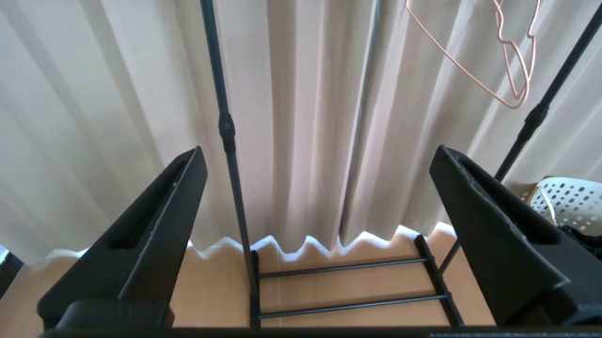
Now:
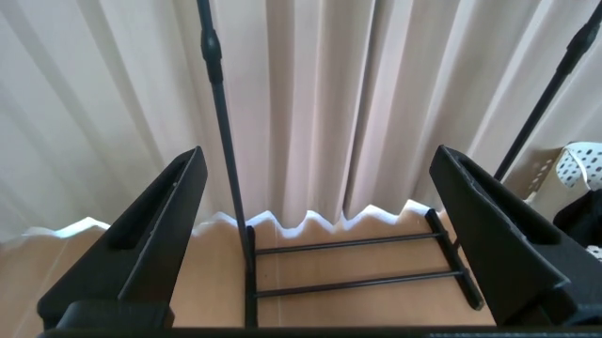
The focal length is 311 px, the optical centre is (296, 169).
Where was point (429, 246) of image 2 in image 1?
[417, 270]
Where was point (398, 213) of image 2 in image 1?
[390, 239]
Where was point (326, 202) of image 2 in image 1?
[324, 226]
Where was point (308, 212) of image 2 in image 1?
[307, 237]
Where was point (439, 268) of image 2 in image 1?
[426, 291]
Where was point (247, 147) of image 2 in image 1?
[253, 185]
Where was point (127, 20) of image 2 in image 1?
[152, 89]
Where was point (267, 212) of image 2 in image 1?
[269, 237]
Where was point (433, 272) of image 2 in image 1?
[420, 296]
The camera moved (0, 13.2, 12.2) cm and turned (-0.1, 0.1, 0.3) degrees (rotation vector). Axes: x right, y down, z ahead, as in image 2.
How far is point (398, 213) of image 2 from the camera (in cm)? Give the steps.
Same point in image 1: (390, 239)
Lens distortion: small
Without the rotation = (390, 239) rotated by (0.1, -0.1, -0.3) degrees = (390, 238)
Shift in y = 238 - 213 = 25 px
Pixels from centre = 238 - 169 = 69 px
Depth = (focal length * move down - pixels from centre * move ahead) / shift = (311 * 13.2 - 69 * 12.2) / 25 = (4105.2 - 841.8) / 25 = 3263.4 / 25 = 130.5 cm
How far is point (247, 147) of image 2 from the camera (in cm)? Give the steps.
Same point in image 1: (253, 185)
Lens distortion: small
Without the rotation = (253, 185) rotated by (0.1, -0.1, -0.3) degrees = (253, 185)
Shift in y = 185 - 147 = 38 px
Pixels from centre = 185 - 169 = 16 px
Depth = (focal length * move down - pixels from centre * move ahead) / shift = (311 * 13.2 - 16 * 12.2) / 38 = (4105.2 - 195.2) / 38 = 3910 / 38 = 102.9 cm
